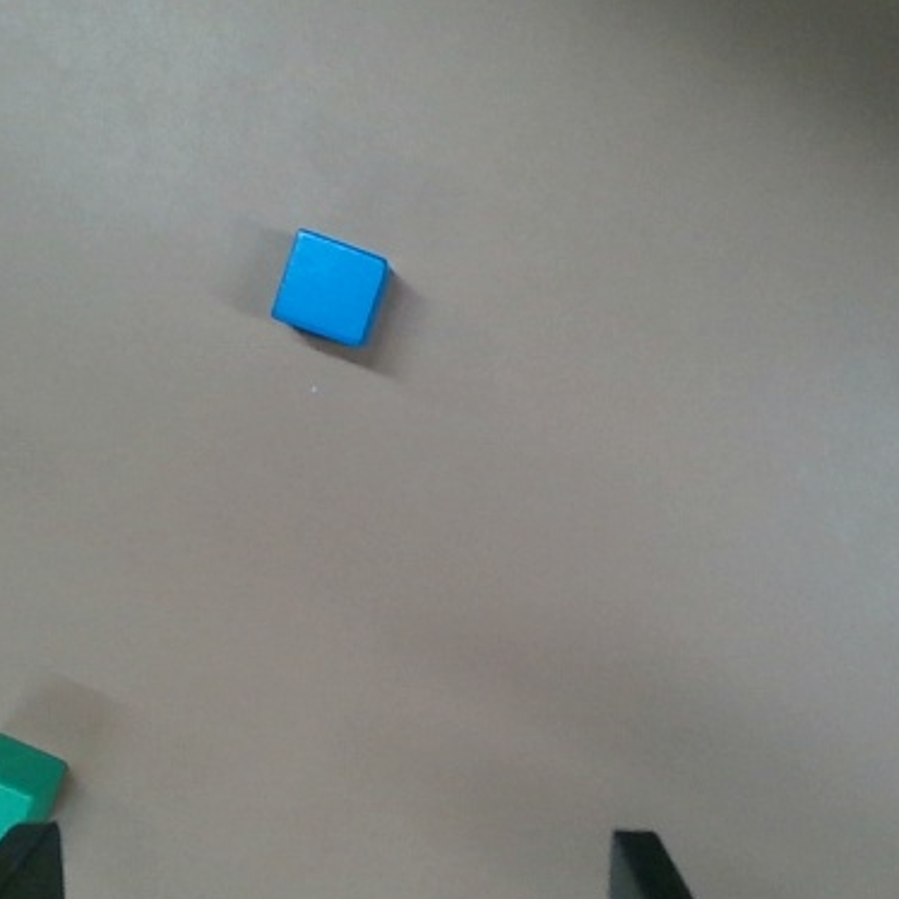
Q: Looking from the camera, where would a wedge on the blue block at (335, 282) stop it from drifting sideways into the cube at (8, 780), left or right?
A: left
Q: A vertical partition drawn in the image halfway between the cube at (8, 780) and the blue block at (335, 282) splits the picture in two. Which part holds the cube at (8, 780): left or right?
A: left
